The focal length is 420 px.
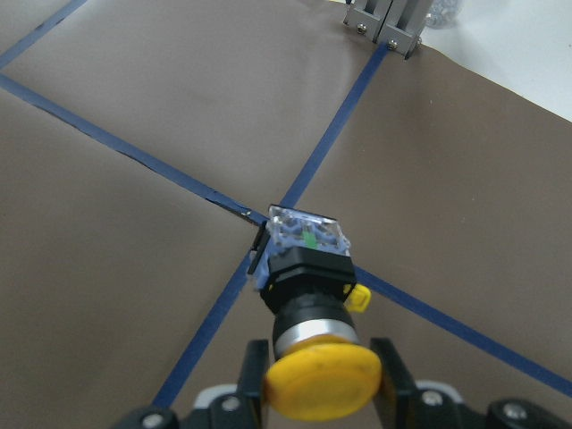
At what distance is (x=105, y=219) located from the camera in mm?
269

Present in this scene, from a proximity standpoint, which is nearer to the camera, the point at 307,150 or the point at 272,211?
the point at 272,211

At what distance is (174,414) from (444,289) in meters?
0.223

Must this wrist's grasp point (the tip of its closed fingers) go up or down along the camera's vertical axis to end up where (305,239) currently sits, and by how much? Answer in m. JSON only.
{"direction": "up", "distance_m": 0.048}

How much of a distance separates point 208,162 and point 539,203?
26.1 cm

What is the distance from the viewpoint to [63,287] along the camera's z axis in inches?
9.73

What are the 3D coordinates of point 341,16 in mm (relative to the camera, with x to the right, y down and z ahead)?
(51, -186, 387)

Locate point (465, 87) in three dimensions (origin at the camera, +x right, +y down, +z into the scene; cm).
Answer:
(16.1, -11.7, 37.5)

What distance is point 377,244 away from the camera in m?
0.292

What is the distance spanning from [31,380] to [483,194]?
0.327 meters

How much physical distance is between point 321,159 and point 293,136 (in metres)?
0.029

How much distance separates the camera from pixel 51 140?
0.947 feet

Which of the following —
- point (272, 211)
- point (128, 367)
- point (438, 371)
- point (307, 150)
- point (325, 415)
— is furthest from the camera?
point (307, 150)

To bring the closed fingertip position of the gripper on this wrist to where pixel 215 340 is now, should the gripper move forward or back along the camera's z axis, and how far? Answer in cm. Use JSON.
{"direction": "forward", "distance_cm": 8.6}

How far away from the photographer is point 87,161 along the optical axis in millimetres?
286

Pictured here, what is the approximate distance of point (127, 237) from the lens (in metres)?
0.266

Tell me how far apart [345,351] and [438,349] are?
16.9 centimetres

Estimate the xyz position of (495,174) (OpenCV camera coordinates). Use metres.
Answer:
(0.169, -0.033, 0.336)

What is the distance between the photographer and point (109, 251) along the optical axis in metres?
0.261

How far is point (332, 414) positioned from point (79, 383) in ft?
0.532

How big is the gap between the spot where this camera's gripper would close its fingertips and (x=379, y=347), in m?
0.026

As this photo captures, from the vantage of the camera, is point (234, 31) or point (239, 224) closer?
point (239, 224)

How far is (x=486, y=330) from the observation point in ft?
0.905

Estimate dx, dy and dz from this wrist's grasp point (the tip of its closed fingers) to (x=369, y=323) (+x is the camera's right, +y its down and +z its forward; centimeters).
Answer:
(4.0, 1.1, 10.5)

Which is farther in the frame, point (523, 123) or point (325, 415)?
point (523, 123)

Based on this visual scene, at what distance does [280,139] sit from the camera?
31.8 cm

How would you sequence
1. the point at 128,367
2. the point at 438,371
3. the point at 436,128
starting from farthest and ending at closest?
the point at 436,128 → the point at 438,371 → the point at 128,367
